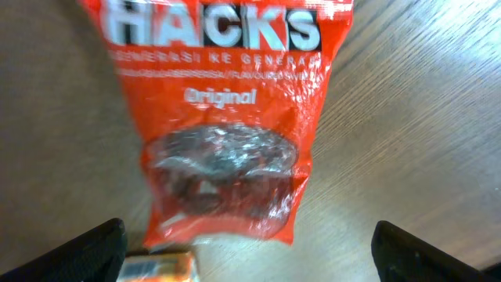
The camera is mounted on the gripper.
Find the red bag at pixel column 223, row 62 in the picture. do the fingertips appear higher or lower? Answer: lower
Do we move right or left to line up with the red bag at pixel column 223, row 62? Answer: left
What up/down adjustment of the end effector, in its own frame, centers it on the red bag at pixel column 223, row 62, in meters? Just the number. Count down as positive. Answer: -0.056
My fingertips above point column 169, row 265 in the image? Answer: yes
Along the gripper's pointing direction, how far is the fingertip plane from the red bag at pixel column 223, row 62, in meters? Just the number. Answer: 0.039
